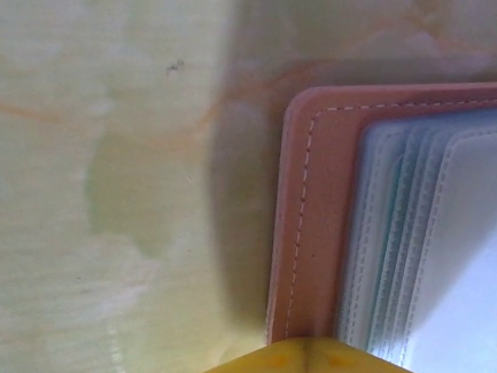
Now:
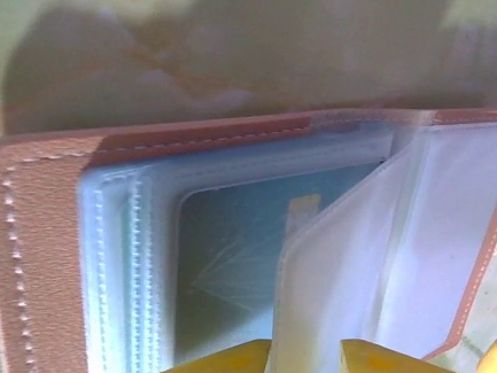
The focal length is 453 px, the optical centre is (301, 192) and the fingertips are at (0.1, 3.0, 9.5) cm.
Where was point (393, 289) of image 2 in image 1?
out of view
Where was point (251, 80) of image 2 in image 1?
[494, 46]
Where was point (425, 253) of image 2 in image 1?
out of view
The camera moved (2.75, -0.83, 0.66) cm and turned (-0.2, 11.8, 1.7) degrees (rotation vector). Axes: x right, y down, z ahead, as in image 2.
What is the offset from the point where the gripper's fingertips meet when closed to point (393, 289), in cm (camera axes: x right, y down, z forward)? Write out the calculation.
In image 1: out of view, so can't triangulate
Estimated depth ~ 13.4 cm
Right of the camera = (x - centre x) * depth / focal length = (393 - 301) * 13.4 / 453 = 2.7 cm
Down from the camera = (y - centre y) * depth / focal length = (289 - 192) * 13.4 / 453 = 2.9 cm
Offset = (right, down, depth) - fingertips = (2.7, 2.9, 13.4) - (0.1, 3.0, 9.5) = (2.6, -0.1, 3.9) cm
Between the fingers? no
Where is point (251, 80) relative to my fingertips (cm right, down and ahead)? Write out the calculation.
In image 1: (494, 46)
Lens distortion: small
Without the rotation = (494, 46) rotated by (0.2, -11.8, -1.7) degrees = (387, 49)
Disparity in x = 387 - 251 = 136 px
Pixels from centre = 387 - 301 = 86 px
Depth = (focal length * move right - pixels from centre * move ahead) / disparity = (453 * 2.75 - 86 * 0.66) / 136 = (1245.75 - 56.76) / 136 = 1188.99 / 136 = 8.7 cm
Right of the camera = (x - centre x) * depth / focal length = (251 - 301) * 8.7 / 453 = -1.0 cm
Down from the camera = (y - centre y) * depth / focal length = (80 - 192) * 8.7 / 453 = -2.2 cm
Offset = (right, down, depth) - fingertips = (-1.0, -2.2, 8.7) - (0.1, 3.0, 9.5) = (-1.1, -5.2, -0.8) cm
Between the fingers? no
